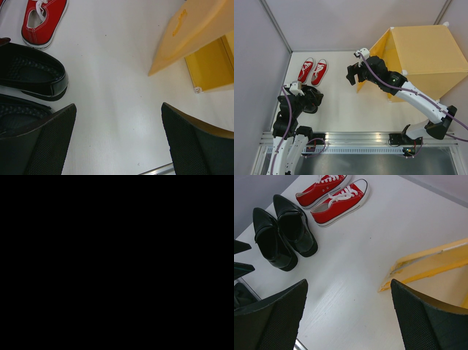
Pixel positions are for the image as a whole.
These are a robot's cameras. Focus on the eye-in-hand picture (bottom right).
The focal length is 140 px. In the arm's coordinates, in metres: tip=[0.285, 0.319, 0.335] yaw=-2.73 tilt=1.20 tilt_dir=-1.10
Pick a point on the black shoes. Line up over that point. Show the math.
Black shoes: at (285, 231)
Going straight down, the gripper lands at: (362, 302)
Error right in the picture ≈ -0.244 m
Error up in the picture ≈ 0.223 m
Picture right, in the arm's axes = (cos(yaw), sin(yaw)) = (cos(-2.73), sin(-2.73)) = (-0.916, -0.400)
Picture up, in the arm's axes = (-sin(yaw), cos(yaw)) = (0.400, -0.916)
Move = error right × picture right + error up × picture up = -0.244 × (-0.916, -0.400) + 0.223 × (0.400, -0.916) = (0.313, -0.107) m
New position = tip + move = (0.285, 0.319) + (0.313, -0.107) = (0.598, 0.212) m
Length of the move = √(0.313² + (-0.107)²) = 0.331 m
Lined up before the move (within 0.02 m)? 0.331 ≥ 0.02, so no
